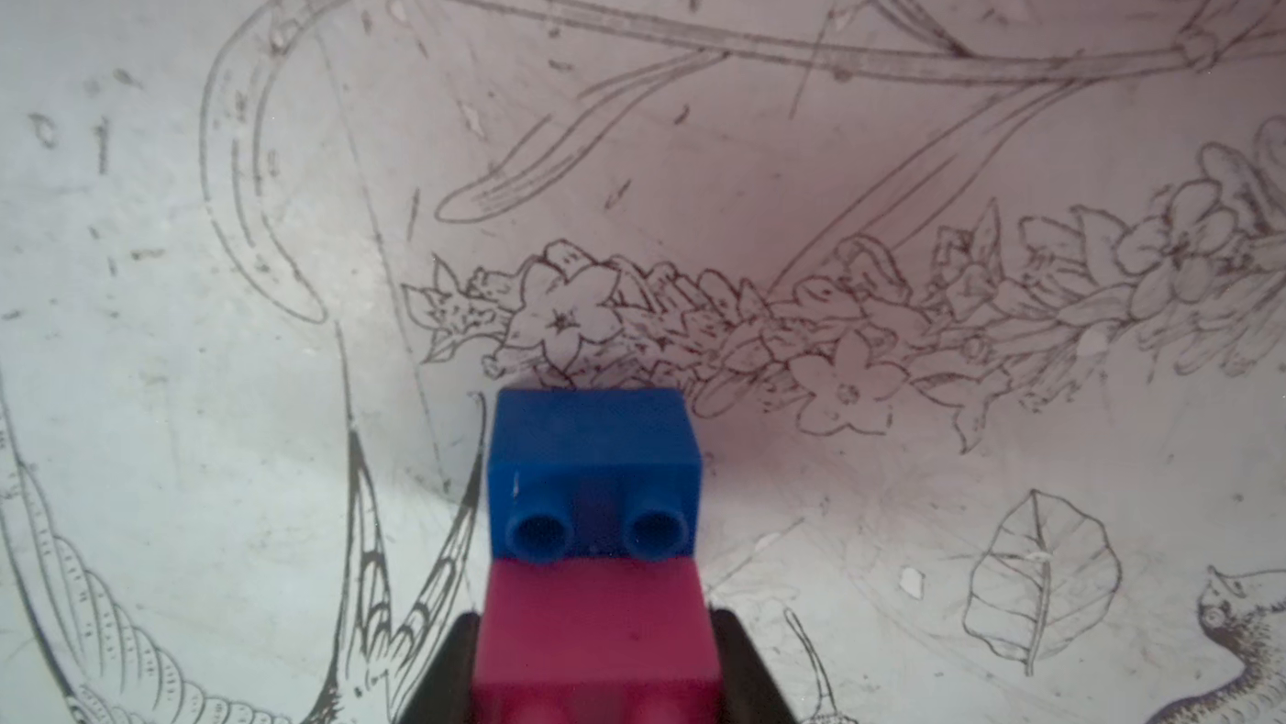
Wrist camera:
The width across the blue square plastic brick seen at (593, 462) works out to 30 mm.
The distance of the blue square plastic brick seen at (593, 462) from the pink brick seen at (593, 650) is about 22 mm.
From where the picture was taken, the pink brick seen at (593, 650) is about 80 mm away.
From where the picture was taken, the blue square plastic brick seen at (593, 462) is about 88 mm away.
